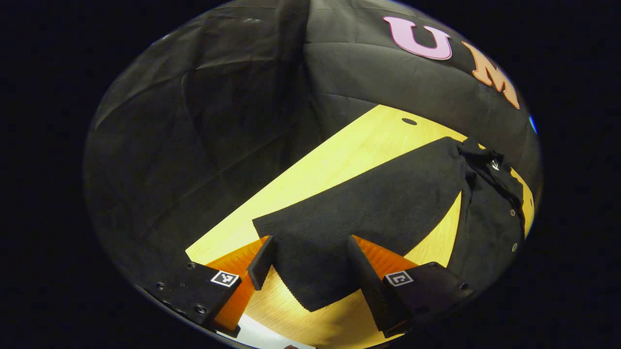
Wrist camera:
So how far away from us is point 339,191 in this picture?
Depth: 19.0 cm.
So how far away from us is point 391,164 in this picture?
Depth: 22.7 cm.
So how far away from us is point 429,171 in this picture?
Depth: 20.6 cm.
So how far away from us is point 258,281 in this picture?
Depth: 7.4 cm.
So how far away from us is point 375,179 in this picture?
Depth: 20.2 cm.
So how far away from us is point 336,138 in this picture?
Depth: 30.5 cm.
